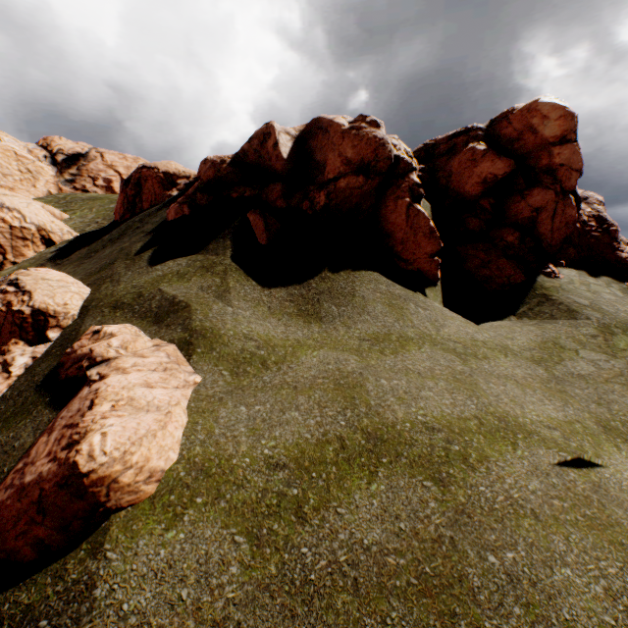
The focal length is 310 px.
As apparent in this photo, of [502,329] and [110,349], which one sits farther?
[502,329]

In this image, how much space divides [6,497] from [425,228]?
1273 centimetres

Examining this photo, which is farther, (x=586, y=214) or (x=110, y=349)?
(x=586, y=214)

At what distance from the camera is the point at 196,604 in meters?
3.78

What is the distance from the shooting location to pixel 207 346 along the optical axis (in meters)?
7.21

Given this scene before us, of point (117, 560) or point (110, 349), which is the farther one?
point (110, 349)

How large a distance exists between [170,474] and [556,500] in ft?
20.3

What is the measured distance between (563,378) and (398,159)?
9121mm

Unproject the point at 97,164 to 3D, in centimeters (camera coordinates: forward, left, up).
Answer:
(4816, 3318, 2295)

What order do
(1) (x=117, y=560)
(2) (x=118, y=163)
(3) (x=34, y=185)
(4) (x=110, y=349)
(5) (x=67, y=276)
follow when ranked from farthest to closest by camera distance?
(2) (x=118, y=163) > (3) (x=34, y=185) > (5) (x=67, y=276) > (4) (x=110, y=349) > (1) (x=117, y=560)

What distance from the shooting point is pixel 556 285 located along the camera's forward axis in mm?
14258

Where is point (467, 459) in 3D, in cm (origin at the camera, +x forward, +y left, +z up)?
(551, -270, -256)

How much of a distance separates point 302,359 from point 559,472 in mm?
5342

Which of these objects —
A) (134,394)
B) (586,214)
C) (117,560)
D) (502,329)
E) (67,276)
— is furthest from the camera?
(586,214)

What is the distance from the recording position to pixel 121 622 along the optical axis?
351 cm

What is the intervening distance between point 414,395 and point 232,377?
393 cm

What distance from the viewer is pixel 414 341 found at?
8.79m

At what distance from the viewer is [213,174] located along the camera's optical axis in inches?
500

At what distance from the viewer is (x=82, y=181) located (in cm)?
4634

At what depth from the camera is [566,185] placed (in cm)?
1554

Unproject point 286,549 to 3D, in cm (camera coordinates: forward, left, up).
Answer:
(432, 39, -324)

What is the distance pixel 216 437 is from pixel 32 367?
5.70 meters

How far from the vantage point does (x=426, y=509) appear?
481cm
